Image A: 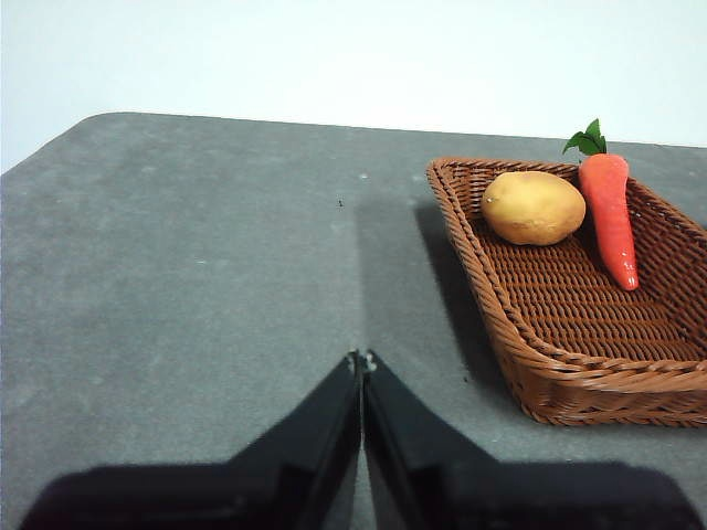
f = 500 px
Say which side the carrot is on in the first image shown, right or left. right
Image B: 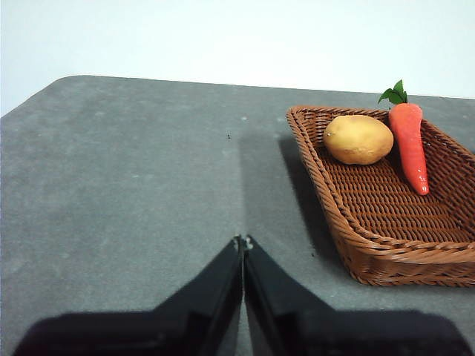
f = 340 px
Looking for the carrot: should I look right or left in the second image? right
